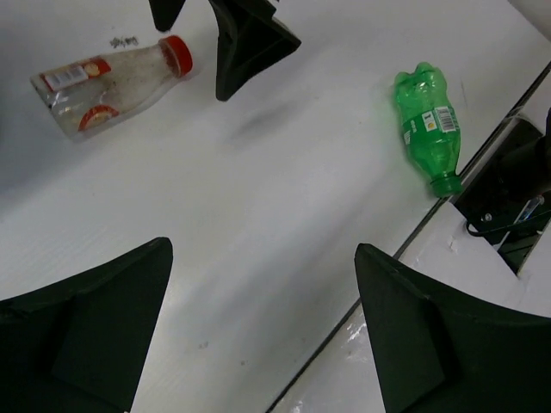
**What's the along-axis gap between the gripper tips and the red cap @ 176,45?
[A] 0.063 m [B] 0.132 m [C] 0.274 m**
C

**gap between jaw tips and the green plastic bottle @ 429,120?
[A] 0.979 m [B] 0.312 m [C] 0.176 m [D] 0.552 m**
B

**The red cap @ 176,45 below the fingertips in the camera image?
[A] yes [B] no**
B

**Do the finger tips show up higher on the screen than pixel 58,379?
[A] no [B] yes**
B

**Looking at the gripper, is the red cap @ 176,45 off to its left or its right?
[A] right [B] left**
B

